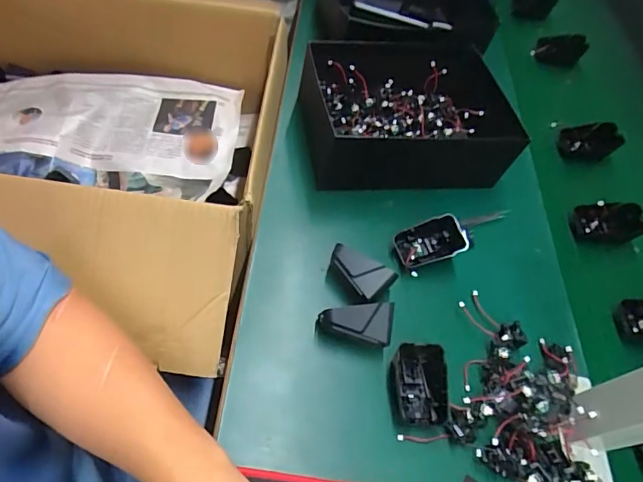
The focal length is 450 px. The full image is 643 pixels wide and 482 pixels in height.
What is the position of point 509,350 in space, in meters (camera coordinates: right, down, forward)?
(0.179, 0.105, 0.477)

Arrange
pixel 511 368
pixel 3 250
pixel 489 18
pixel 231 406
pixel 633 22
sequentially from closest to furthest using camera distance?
pixel 3 250 → pixel 231 406 → pixel 511 368 → pixel 489 18 → pixel 633 22

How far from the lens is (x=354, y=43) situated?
579 mm

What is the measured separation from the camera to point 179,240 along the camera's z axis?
443 millimetres

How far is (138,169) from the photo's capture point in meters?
0.634

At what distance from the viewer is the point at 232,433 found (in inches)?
15.60

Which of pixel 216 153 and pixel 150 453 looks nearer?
pixel 150 453

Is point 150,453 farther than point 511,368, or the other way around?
point 511,368

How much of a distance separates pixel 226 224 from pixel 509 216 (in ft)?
1.128

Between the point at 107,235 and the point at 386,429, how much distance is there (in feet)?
1.063

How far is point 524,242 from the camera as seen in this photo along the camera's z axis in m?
0.562

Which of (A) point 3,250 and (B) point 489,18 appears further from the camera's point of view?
(B) point 489,18

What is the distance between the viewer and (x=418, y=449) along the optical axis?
0.422 meters

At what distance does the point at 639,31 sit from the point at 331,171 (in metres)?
1.526

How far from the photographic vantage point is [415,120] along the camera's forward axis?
2.021 ft

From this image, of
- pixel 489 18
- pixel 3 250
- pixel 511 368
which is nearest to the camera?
pixel 3 250

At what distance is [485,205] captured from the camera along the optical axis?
58.0cm

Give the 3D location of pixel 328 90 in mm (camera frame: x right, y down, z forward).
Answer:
(6, -194, 582)

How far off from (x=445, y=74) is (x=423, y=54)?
0.152 ft

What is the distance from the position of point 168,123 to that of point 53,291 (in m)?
0.391

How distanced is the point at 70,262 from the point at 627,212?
624 millimetres

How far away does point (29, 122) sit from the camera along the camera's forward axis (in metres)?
0.595

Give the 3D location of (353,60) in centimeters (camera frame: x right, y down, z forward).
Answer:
(3.9, -23.6, 59.4)
